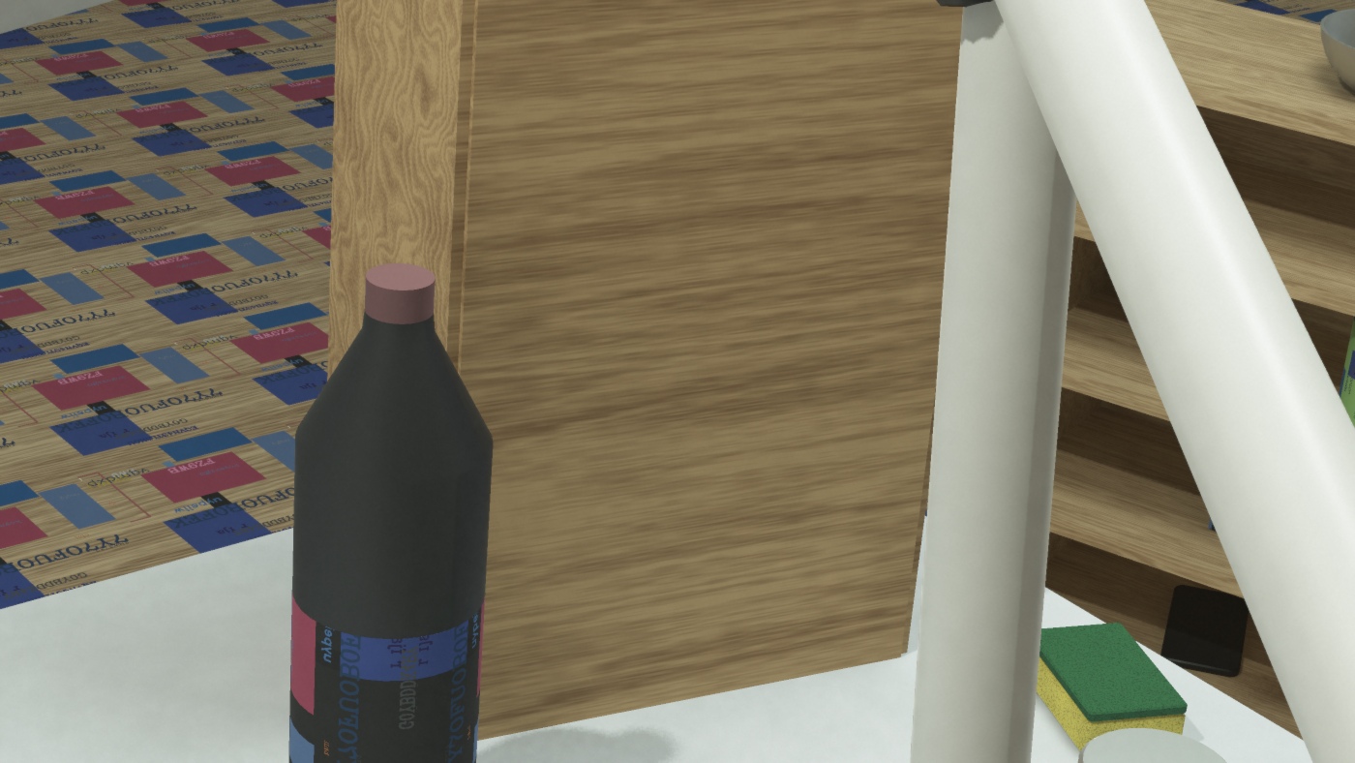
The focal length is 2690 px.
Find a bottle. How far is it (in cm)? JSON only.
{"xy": [390, 544], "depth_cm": 117.5}
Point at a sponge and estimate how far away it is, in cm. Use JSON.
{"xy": [1103, 683], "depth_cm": 145.8}
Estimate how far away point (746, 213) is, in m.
1.348
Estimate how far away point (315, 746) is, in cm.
123.1
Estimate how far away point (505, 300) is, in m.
1.306
